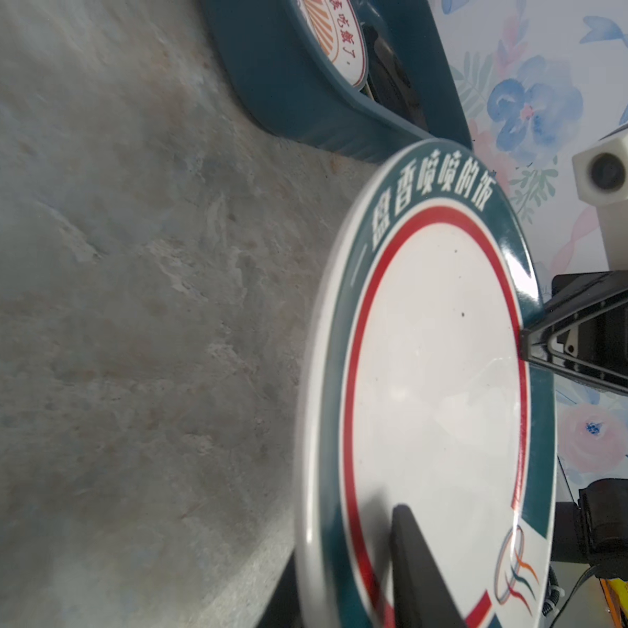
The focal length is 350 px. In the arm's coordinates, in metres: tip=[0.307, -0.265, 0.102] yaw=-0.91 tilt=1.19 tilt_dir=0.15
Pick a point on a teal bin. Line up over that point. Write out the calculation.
Teal bin: pixel (293, 90)
Spot straight below the gripper: (195, 517)
Gap right in the picture ≈ -0.013 m, ignoring height (the point only appears right of the landing spot because of the viewpoint)
Gap up in the picture ≈ 0.205 m
Picture right, in the arm's axes = (cos(yaw), sin(yaw)) = (cos(-0.91), sin(-0.91)) = (0.614, -0.790)
Picture up, in the arm's axes = (-sin(yaw), cos(yaw)) = (0.790, 0.614)
Move = gap right × picture right + gap up × picture up = -0.013 × (0.614, -0.790) + 0.205 × (0.790, 0.614) = (0.154, 0.136) m
Goal = tip + move = (0.307, -0.265) + (0.154, 0.136) = (0.461, -0.129) m
Distance to move = √(0.154² + 0.136²) = 0.205 m
Already lined up (within 0.02 m)? 0.205 ≥ 0.02, so no
